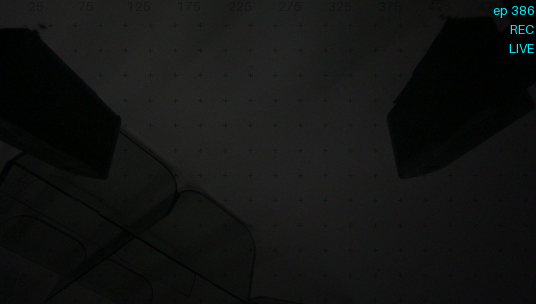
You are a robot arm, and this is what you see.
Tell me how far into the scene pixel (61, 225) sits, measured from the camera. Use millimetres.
200
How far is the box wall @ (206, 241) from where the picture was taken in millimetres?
143
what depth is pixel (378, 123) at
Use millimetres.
123
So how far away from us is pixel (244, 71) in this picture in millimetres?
117
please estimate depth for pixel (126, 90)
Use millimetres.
130
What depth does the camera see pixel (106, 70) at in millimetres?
125
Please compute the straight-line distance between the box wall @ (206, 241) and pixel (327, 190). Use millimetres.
69
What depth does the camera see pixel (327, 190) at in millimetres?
149
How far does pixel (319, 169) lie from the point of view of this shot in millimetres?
142
